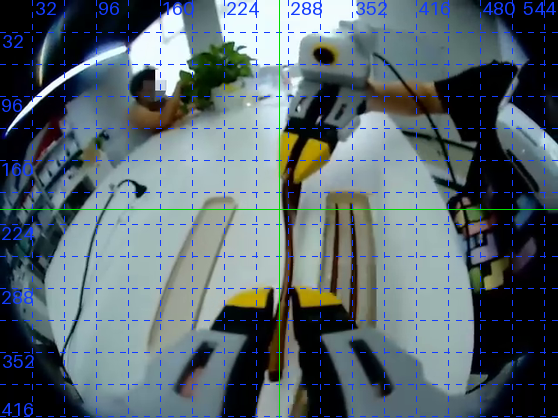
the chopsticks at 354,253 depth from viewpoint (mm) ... 170
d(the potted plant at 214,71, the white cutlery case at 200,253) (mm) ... 816
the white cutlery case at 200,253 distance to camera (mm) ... 201
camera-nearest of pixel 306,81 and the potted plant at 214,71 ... pixel 306,81
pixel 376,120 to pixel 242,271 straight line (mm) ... 492
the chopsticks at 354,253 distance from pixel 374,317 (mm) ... 69
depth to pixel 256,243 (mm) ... 202
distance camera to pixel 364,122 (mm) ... 415
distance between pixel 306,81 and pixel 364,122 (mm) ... 307
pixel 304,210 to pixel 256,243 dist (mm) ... 72
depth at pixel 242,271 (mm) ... 178
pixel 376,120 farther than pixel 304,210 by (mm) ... 193
